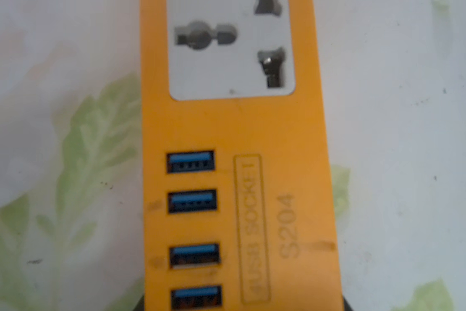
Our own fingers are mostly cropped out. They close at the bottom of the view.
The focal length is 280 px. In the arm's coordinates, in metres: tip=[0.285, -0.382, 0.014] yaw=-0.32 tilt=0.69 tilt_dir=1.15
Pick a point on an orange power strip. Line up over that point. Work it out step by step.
Orange power strip: at (231, 127)
Going straight down, the gripper lands at: (242, 296)
Error right in the image ≈ -0.006 m
Error up in the image ≈ 0.046 m
Image right, in the arm's axes = (cos(yaw), sin(yaw)) = (cos(-0.32), sin(-0.32)) = (0.949, -0.315)
Image up, in the arm's axes = (-sin(yaw), cos(yaw)) = (0.315, 0.949)
Move = error right × image right + error up × image up = -0.006 × (0.949, -0.315) + 0.046 × (0.315, 0.949) = (0.009, 0.046) m
Target = tip + move = (0.285, -0.382) + (0.009, 0.046) = (0.294, -0.336) m
Length of the move = √(0.009² + 0.046²) = 0.047 m
Lined up before moving (within 0.02 m)? 0.047 ≥ 0.02, so no
